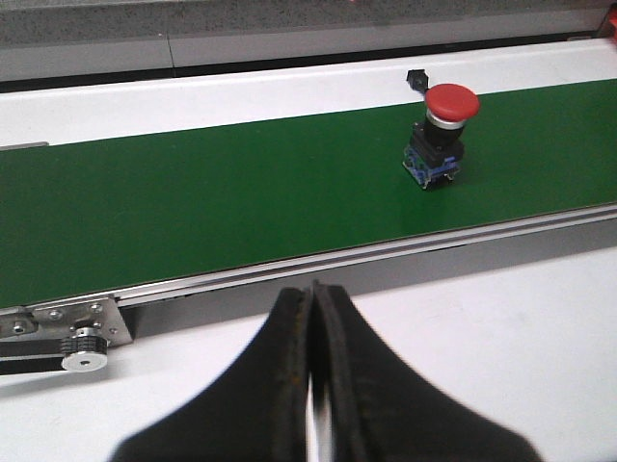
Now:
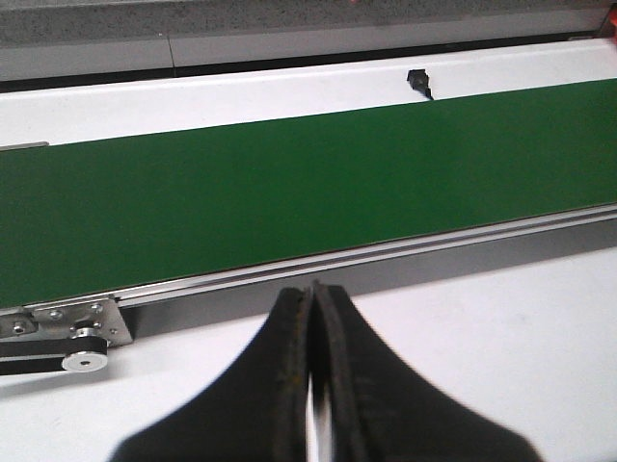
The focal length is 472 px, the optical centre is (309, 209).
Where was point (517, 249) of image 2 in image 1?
[516, 249]
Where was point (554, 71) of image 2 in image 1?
[554, 71]
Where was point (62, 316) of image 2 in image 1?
[62, 315]
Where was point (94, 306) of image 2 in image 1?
[94, 306]
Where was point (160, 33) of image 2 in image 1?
[160, 33]
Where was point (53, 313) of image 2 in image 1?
[53, 313]
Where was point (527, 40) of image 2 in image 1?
[527, 41]
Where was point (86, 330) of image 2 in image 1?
[86, 330]
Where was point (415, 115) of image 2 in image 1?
[414, 114]
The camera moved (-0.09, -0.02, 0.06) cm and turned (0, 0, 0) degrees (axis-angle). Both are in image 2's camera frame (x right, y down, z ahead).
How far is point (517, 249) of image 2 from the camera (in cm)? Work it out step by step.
Match in image 1: (516, 249)
Lens distortion: small
Without the rotation = (516, 249) rotated by (0, 0, 0) degrees = (516, 249)
Shift in x = 516 - 517 = -1 px, too small to triangulate
Depth by eye: about 43.0 cm
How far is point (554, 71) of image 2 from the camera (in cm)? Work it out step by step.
Match in image 1: (554, 71)
Lens distortion: small
Without the rotation = (554, 71) rotated by (0, 0, 0) degrees = (554, 71)
Shift in x = 554 - 554 = 0 px, too small to triangulate
Depth by eye: about 61.9 cm
